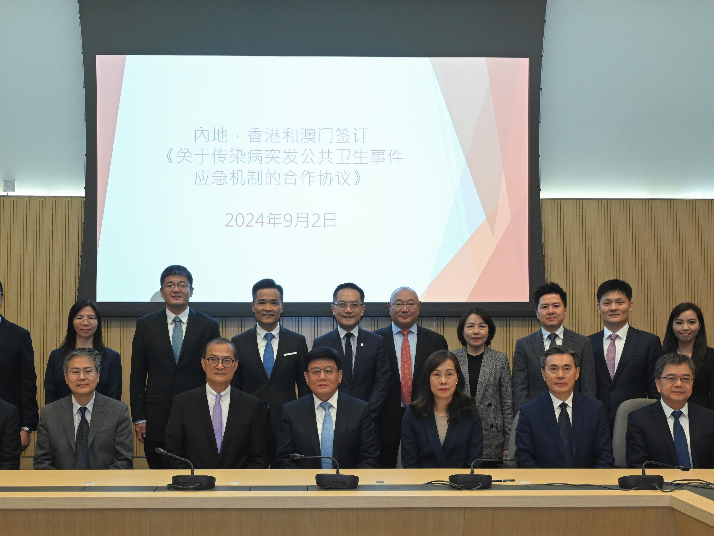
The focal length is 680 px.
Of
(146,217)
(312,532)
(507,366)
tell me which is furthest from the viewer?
(146,217)

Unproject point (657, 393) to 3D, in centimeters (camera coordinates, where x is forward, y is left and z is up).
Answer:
(333, -142, -59)

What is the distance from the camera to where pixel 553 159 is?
15.6ft

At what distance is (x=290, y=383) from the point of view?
3.29 metres

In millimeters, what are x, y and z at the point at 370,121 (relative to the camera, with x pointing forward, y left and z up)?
(4509, -84, 964)

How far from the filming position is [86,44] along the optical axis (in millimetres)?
4333

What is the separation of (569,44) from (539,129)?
66cm

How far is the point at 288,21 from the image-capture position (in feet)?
14.6

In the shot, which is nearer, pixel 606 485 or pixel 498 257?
pixel 606 485

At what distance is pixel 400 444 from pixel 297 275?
5.10 feet

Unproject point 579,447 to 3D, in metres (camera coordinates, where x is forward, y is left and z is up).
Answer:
(2.86, -0.91, -0.74)

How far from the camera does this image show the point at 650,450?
9.31ft

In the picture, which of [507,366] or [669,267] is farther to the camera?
[669,267]

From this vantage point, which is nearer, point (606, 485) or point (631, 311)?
point (606, 485)

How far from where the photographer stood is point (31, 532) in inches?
80.2

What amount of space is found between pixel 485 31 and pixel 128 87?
239 cm

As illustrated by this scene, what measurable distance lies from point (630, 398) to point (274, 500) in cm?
201

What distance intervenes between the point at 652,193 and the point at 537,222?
91 cm

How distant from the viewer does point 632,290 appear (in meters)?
4.21

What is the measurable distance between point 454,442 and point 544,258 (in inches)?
83.2

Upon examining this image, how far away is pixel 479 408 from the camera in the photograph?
3290 mm

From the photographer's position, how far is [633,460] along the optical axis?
9.38ft

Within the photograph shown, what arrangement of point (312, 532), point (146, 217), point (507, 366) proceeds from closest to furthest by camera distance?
1. point (312, 532)
2. point (507, 366)
3. point (146, 217)
